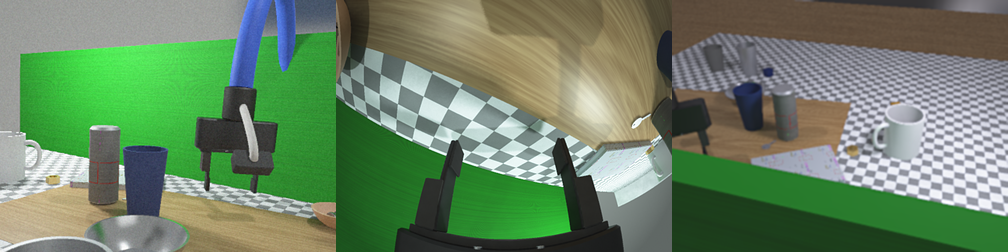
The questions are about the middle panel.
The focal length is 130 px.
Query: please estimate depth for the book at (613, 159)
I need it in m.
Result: About 0.167 metres from the camera.
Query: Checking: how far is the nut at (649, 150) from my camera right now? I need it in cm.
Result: It's roughly 18.0 centimetres from the lens.
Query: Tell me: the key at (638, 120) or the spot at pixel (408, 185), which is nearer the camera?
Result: It's the key at (638, 120).
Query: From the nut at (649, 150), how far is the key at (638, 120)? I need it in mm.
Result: Roughly 196 millimetres in a straight line.
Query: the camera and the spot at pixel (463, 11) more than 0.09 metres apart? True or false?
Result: false
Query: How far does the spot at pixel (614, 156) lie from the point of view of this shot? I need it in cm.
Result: It's 16.0 centimetres away.
